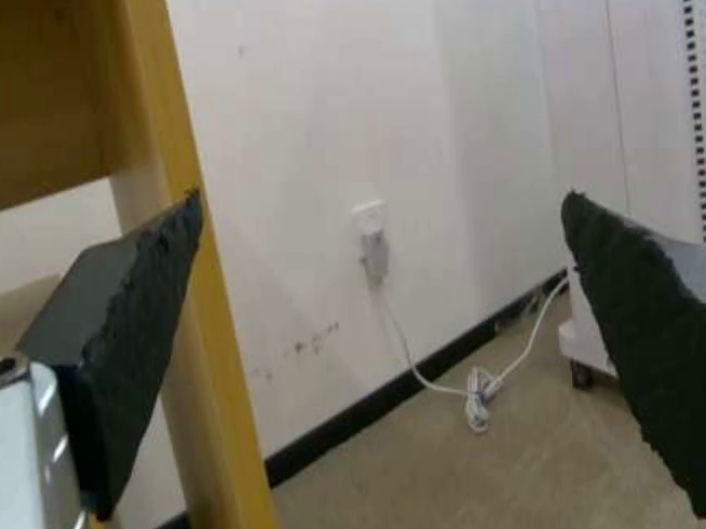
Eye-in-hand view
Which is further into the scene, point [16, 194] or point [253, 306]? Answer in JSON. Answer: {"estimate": "point [253, 306]"}
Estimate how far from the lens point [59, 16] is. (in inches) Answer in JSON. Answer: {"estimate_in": 23.3}
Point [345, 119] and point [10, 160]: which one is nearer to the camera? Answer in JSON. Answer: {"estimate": "point [10, 160]"}
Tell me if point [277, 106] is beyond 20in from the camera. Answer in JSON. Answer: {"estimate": true}
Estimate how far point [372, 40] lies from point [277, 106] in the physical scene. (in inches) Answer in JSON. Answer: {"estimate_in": 10.7}
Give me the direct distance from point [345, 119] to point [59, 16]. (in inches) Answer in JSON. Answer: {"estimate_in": 27.1}
